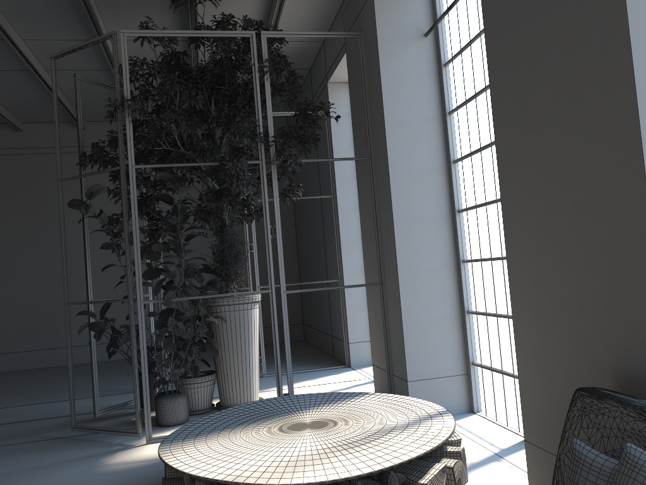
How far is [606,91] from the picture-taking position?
214 cm

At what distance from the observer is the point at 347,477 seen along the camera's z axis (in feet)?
8.06

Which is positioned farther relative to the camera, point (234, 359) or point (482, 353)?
point (234, 359)

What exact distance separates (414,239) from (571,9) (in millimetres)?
2553

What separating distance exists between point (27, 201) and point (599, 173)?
32.5 ft

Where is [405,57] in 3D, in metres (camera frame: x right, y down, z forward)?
(0.70, -1.58, 4.77)

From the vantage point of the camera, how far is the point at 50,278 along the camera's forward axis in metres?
9.85

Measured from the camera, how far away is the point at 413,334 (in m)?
4.61

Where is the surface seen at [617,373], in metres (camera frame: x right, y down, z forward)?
(1.15, 0.51, 2.19)

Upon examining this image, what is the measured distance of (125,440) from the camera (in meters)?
4.66

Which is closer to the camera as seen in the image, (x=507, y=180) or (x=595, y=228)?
(x=595, y=228)

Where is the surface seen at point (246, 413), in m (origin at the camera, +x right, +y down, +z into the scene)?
(-0.50, 1.13, 3.70)

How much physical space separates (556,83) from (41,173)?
31.6 feet

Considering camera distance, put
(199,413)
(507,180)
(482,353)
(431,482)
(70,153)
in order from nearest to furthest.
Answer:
1. (431,482)
2. (507,180)
3. (482,353)
4. (199,413)
5. (70,153)

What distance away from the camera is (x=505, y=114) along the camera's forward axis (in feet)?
9.36

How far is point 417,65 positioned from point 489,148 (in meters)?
1.11

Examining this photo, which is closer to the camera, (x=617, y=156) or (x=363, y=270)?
(x=617, y=156)

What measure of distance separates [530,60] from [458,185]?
2121mm

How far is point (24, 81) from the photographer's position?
8.03 meters

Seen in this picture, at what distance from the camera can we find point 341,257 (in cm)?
734

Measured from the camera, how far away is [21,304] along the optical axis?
9730 mm

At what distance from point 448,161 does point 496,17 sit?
1.96m

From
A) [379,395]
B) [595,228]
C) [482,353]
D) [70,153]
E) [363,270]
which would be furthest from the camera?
[70,153]
